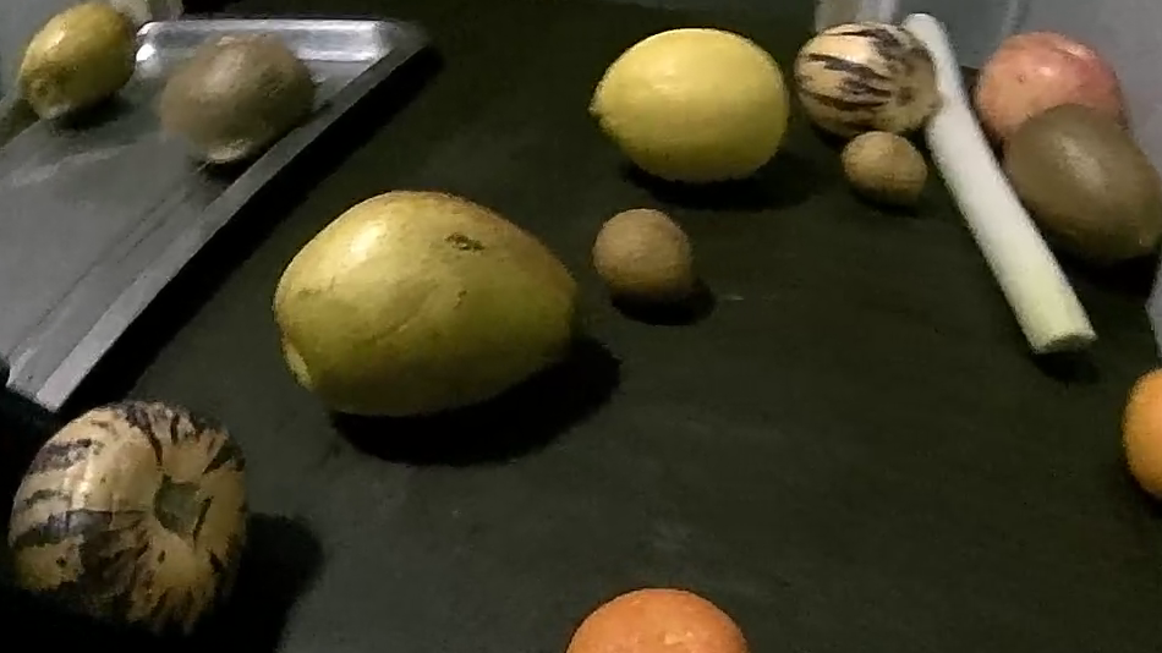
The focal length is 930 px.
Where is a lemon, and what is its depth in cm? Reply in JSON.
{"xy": [692, 102], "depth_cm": 27.2}
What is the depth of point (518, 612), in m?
0.186
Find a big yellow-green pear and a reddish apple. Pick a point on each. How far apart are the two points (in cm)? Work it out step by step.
Big yellow-green pear: pixel (421, 303), depth ~ 18.5 cm
Reddish apple: pixel (1047, 83), depth ~ 31.0 cm
Difference across the image ~ 22.8 cm
Depth difference = 31.0 - 18.5 = 12.5 cm
Straight-line distance = sqrt(difference across the image**2 + depth difference**2) = sqrt(22.8**2 + 12.5**2) = 26.0 cm
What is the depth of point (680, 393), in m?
0.235
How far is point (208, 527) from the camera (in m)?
0.157
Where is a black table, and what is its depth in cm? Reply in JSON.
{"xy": [831, 478], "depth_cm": 21.7}
